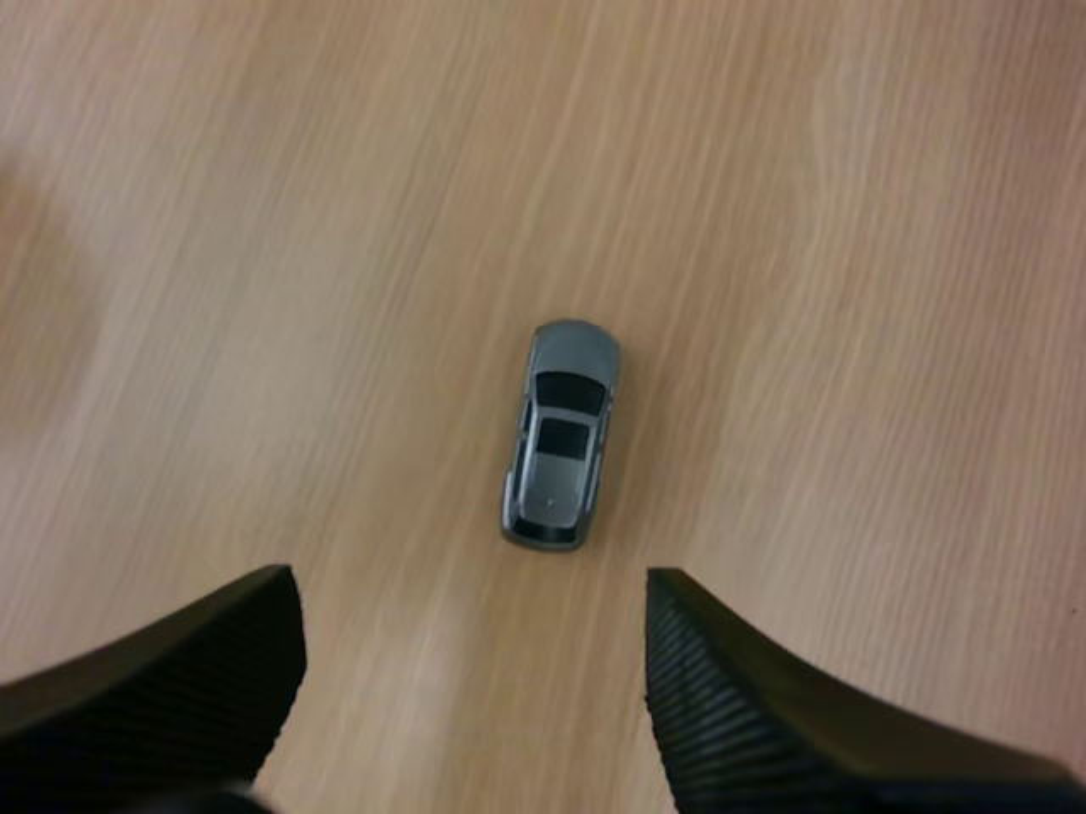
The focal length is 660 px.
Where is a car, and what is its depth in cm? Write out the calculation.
Pixel: (560, 433)
Edge pixels: (540, 550), (580, 321)
Size in the image = √((580 − 540)² + (550 − 321)²) = 232 px
Real size ≈ 6.6 cm
Distance from the camera = focal length × real size / size in the image = 660 × 6.6 / 232 = 18.8 cm
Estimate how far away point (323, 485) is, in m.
0.202
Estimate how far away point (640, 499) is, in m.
0.202
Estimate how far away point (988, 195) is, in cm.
21.1
